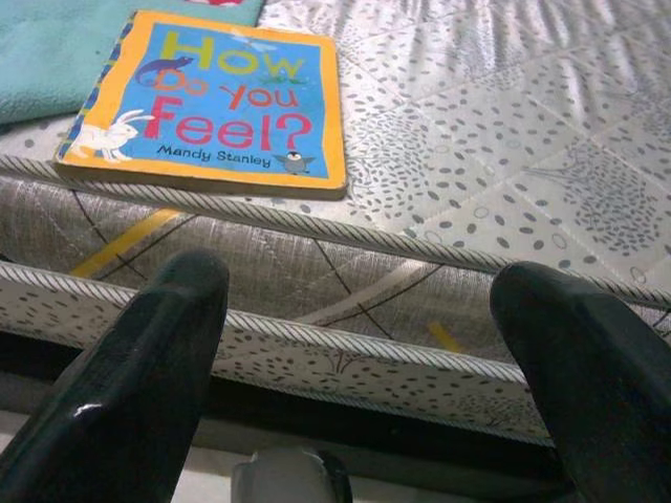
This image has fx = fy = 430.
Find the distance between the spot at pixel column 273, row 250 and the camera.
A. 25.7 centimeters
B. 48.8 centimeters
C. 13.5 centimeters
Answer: A
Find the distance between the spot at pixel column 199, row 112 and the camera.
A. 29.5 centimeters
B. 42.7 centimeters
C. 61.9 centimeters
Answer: A
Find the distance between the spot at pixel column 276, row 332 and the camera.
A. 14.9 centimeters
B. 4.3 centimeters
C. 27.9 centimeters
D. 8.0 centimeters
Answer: C
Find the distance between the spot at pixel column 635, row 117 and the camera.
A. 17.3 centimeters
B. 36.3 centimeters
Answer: B
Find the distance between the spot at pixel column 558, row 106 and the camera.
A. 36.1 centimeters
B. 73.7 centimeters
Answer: A
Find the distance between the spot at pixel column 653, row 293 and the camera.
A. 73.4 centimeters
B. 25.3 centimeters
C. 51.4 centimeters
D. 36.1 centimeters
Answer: B
